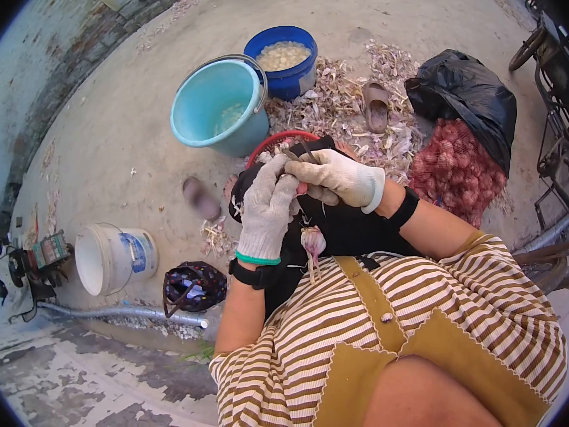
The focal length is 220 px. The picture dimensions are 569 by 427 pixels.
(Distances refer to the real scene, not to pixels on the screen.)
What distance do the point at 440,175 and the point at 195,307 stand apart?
1.027 metres

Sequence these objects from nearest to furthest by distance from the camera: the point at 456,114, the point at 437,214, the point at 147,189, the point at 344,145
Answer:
the point at 437,214 < the point at 456,114 < the point at 344,145 < the point at 147,189

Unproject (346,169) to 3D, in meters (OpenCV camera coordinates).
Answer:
(0.080, -0.056, 0.269)

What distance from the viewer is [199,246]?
897 mm

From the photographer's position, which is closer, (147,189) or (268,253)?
(268,253)

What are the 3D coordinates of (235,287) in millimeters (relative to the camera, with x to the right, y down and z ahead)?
(-70, 105, 295)

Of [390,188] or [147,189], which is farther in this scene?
[147,189]

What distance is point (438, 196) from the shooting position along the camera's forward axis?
26.09 inches

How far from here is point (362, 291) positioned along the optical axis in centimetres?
23.2

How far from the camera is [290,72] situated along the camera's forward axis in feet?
1.958

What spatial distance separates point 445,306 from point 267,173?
0.838 feet

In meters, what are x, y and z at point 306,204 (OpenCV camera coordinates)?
(0.044, -0.018, 0.432)

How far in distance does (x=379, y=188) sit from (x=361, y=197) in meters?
0.029

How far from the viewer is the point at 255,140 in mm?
792

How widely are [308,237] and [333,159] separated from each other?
0.168 meters

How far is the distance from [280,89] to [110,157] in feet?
3.642

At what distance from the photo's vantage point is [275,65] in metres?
0.687

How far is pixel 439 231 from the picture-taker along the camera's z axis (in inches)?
9.92

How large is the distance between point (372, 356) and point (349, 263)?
0.644 feet

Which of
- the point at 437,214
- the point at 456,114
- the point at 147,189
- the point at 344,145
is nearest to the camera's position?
the point at 437,214

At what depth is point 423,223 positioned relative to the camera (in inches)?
10.23

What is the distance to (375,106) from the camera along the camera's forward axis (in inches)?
29.16

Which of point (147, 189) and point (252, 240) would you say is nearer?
point (252, 240)
